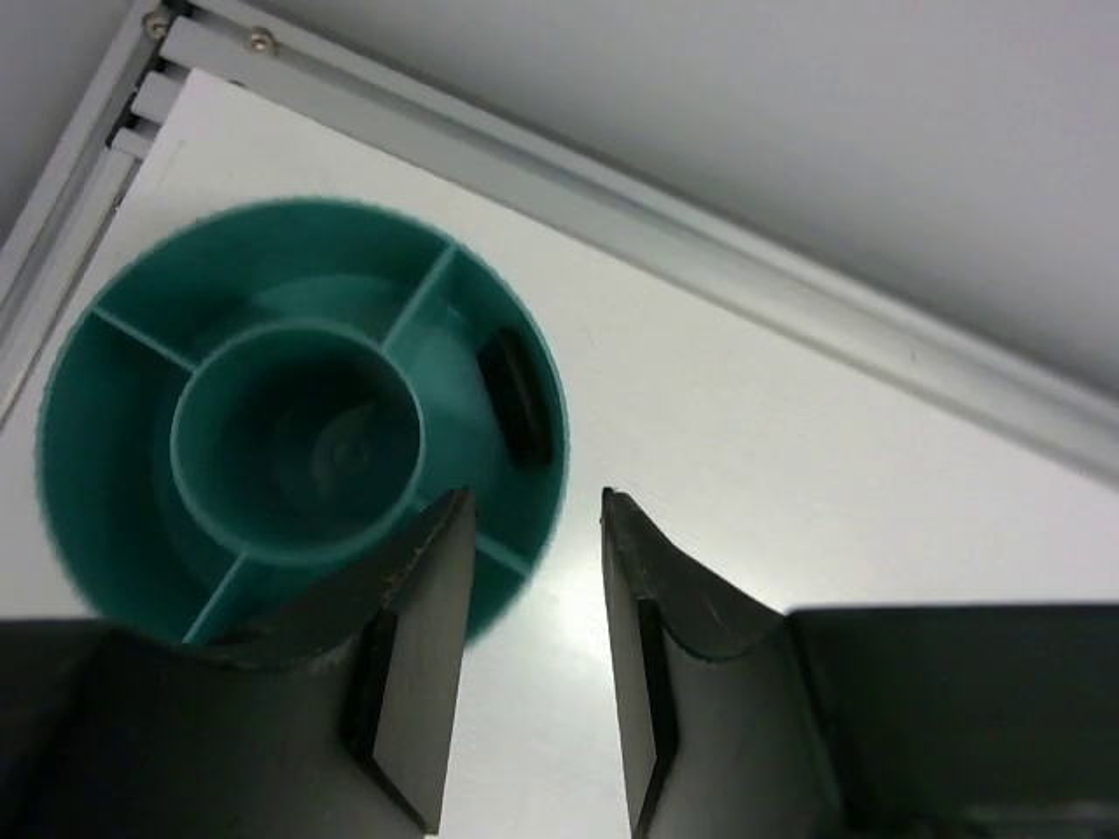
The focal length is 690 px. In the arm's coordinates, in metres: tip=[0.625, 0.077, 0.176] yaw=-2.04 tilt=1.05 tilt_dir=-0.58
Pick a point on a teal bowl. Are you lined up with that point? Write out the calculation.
Teal bowl: at (79, 402)
Spot straight below the gripper: (483, 521)
Error right in the picture ≈ -0.124 m
Error up in the picture ≈ 0.032 m
Picture right, in the arm's axes = (cos(yaw), sin(yaw)) = (cos(-2.04), sin(-2.04)) = (-0.452, -0.892)
Picture up, in the arm's axes = (-sin(yaw), cos(yaw)) = (0.892, -0.452)
Move = error right * picture right + error up * picture up = -0.124 * (-0.452, -0.892) + 0.032 * (0.892, -0.452) = (0.085, 0.096) m
New position = tip + move = (0.625, 0.077) + (0.085, 0.096) = (0.710, 0.173) m
Length of the move = sqrt(0.085^2 + 0.096^2) = 0.128 m
Lined up (within 0.02 m)? 0.128 >= 0.02, so no
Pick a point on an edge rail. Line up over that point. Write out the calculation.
Edge rail: at (700, 229)
Spot straight below the gripper: (483, 521)
Error right in the picture ≈ 0.107 m
Error up in the picture ≈ 0.144 m
Picture right, in the arm's axes = (cos(yaw), sin(yaw)) = (cos(-2.04), sin(-2.04)) = (-0.452, -0.892)
Picture up, in the arm's axes = (-sin(yaw), cos(yaw)) = (0.892, -0.452)
Move = error right * picture right + error up * picture up = 0.107 * (-0.452, -0.892) + 0.144 * (0.892, -0.452) = (0.080, -0.161) m
New position = tip + move = (0.625, 0.077) + (0.080, -0.161) = (0.705, -0.084) m
Length of the move = sqrt(0.080^2 + (-0.161)^2) = 0.180 m
Lined up before moving (within 0.02 m)? 0.180 >= 0.02, so no
